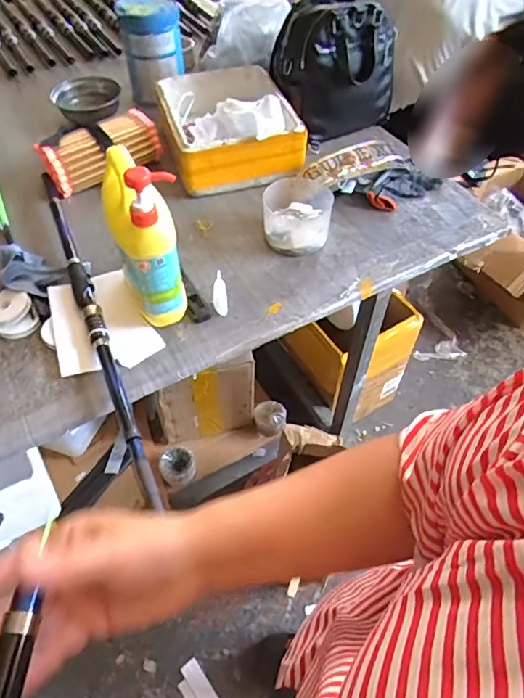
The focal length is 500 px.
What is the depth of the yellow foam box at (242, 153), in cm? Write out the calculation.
Endpoints: (171, 153), (304, 125)
Real size ≈ 27.5 cm
Apparent size = √((304 - 171)² + (153 - 125)²) = 136 px
Distance = focal length × real size / apparent size = 500 × 27.5 / 136 = 101.1 cm
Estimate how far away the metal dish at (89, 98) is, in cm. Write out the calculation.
Endpoints: (49, 99), (119, 99)
Real size ≈ 15.8 cm
Apparent size = 119 - 49 = 70 px
Distance = focal length × real size / apparent size = 500 × 15.8 / 70 = 112.9 cm
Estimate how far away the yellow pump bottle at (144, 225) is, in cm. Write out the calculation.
Endpoints: (130, 154), (146, 320)
Real size ≈ 22.7 cm
Apparent size = √((146 - 130)² + (320 - 154)²) = 167 px
Distance = focal length × real size / apparent size = 500 × 22.7 / 167 = 68.0 cm
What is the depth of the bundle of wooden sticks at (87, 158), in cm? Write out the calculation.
Endpoints: (45, 171), (155, 126)
Real size ≈ 22.7 cm
Apparent size = √((155 - 45)² + (171 - 126)²) = 119 px
Distance = focal length × real size / apparent size = 500 × 22.7 / 119 = 95.4 cm
